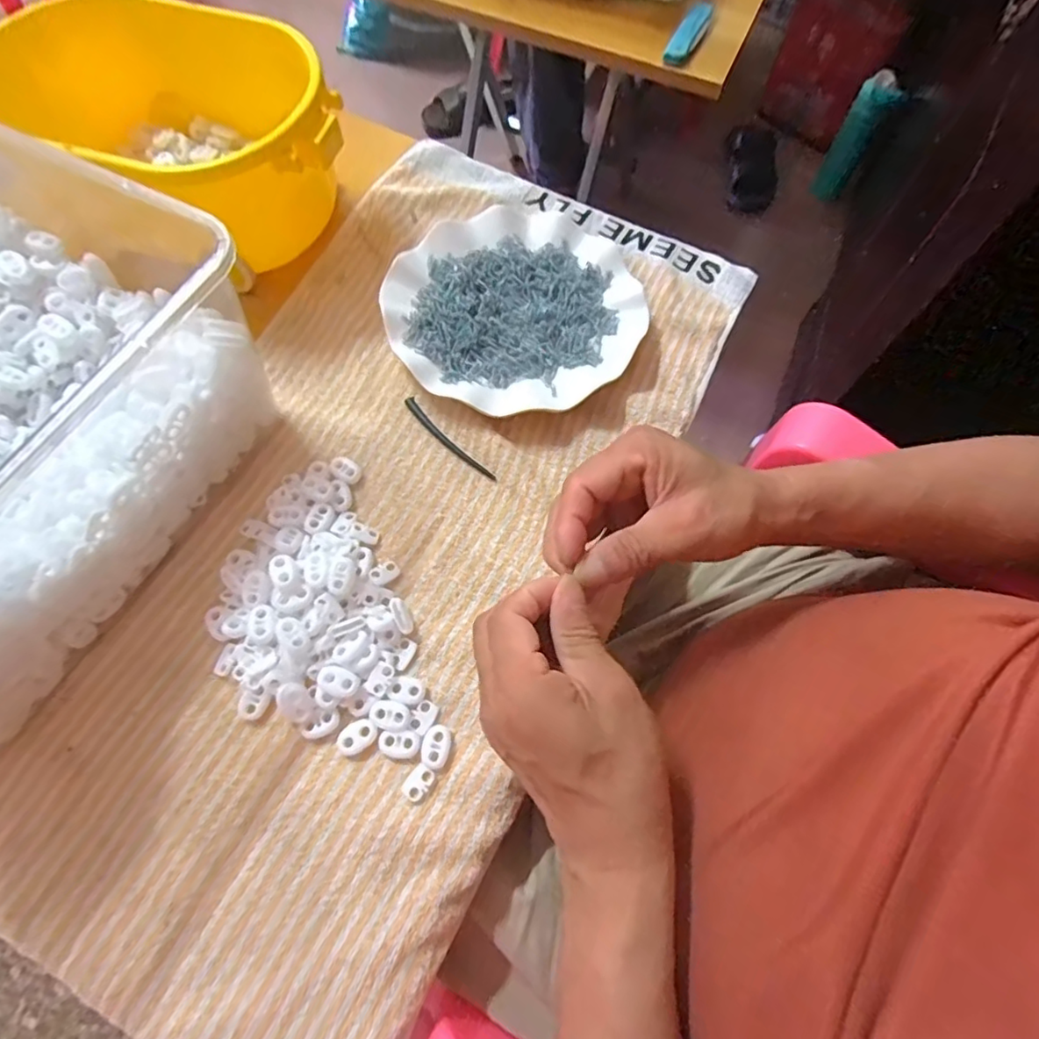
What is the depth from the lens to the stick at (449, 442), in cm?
39.0
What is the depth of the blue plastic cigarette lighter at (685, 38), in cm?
57.4
